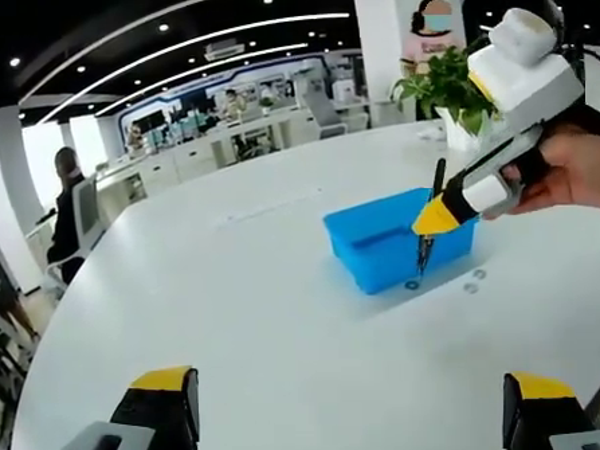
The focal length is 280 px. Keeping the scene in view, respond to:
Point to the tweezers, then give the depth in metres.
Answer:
(422,254), 0.248 metres

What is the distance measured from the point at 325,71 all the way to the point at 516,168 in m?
5.537

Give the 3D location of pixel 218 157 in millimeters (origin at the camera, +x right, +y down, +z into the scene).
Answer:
(-828, -657, 2682)

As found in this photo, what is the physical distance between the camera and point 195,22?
319.3 cm

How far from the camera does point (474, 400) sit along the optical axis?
156mm

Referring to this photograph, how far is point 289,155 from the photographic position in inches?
39.28

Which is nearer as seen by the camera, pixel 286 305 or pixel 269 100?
pixel 286 305

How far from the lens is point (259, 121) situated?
273.8 centimetres

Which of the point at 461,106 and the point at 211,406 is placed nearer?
the point at 211,406

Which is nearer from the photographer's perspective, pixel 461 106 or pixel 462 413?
pixel 462 413

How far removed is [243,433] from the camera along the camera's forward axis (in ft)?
0.616

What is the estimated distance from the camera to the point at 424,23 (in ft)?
7.274

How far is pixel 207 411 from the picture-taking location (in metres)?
0.212

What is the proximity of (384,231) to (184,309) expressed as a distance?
0.304m

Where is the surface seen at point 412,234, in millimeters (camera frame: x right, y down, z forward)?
(159, 13, 377)

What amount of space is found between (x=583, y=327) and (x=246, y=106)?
5.048 m

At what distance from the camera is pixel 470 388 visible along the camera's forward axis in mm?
167

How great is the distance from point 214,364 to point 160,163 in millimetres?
2520
